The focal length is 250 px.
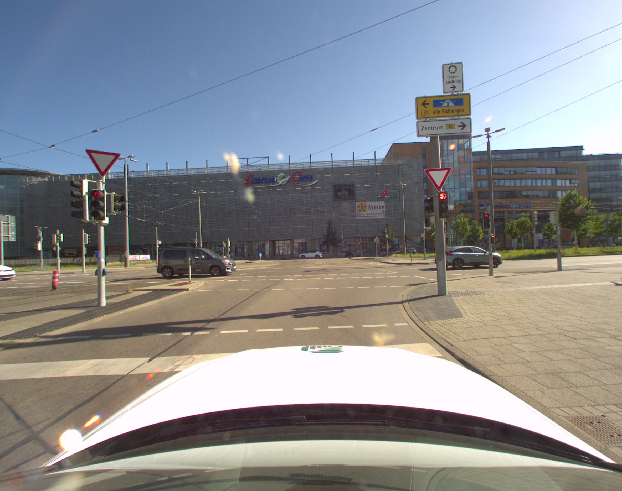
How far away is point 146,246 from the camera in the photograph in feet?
220

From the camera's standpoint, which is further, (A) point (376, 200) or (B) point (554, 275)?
(A) point (376, 200)

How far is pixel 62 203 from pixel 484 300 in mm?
95493

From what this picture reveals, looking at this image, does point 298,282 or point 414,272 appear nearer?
point 298,282

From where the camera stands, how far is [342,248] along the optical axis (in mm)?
62864

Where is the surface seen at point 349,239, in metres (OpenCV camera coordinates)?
(9.71, -1.35, 62.75)

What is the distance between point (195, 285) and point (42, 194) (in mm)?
89266

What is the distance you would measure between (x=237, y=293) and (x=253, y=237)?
5659 cm

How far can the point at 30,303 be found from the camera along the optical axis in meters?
8.04

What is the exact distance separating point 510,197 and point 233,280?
77.8 m

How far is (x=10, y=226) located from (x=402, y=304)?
33.5 metres

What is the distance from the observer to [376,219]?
61611 mm

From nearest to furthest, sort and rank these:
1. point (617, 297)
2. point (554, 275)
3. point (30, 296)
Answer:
point (617, 297) < point (30, 296) < point (554, 275)

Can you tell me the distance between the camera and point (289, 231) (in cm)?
6333

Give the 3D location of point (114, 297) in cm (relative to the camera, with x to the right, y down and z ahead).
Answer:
(-641, 170, 853)

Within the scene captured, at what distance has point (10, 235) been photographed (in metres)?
23.4

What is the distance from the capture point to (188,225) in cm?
6593

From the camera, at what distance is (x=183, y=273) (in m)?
15.1

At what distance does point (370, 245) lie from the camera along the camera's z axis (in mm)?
64452

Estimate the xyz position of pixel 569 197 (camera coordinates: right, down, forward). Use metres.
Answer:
(26.79, -4.93, 25.68)

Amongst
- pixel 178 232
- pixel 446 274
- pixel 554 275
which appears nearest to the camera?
pixel 554 275

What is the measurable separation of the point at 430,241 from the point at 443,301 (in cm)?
6540

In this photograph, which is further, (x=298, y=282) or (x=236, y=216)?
(x=236, y=216)
